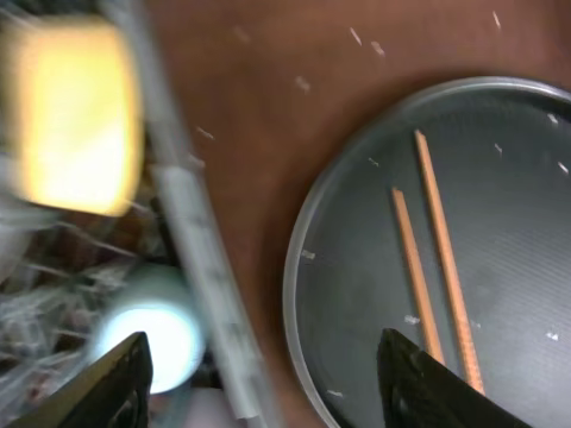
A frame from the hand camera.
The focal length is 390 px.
please estimate depth for point (474, 345)
A: 0.628 metres
B: 0.210 metres
C: 0.121 metres
D: 0.363 metres
=> D
what depth is point (49, 90) at
A: 0.110 metres
B: 0.208 metres
C: 0.740 metres
D: 0.392 metres
=> B
What's the range from the camera to point (4, 163)?
A: 0.271 metres
B: 0.413 metres
=> A
What's the distance between point (4, 163) and point (49, 90)?
A: 0.047 metres
B: 0.103 metres
=> B
How far is point (362, 99) from where the picture was taken?
A: 0.768 metres
B: 1.669 metres
C: 0.353 metres
D: 3.627 metres
=> C
Camera-to-point (263, 111) range?
A: 0.343 metres
B: 0.647 metres
=> A
Find the distance between point (290, 51) and point (69, 325).
A: 1.158 metres
B: 0.593 metres
C: 0.304 metres
=> C
